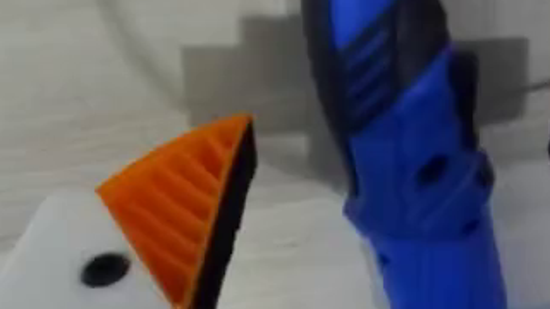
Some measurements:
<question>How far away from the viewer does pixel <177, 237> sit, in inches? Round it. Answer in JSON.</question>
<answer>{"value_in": 7}</answer>
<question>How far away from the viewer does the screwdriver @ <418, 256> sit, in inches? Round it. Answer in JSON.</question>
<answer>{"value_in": 9}</answer>
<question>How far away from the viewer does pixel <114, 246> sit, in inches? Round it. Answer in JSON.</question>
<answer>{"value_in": 7}</answer>
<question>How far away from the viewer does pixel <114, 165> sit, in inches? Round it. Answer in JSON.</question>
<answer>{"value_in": 10}</answer>
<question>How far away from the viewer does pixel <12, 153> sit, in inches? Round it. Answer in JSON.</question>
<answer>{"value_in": 10}</answer>
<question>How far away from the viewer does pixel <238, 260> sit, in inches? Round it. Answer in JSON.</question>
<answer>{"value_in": 11}</answer>
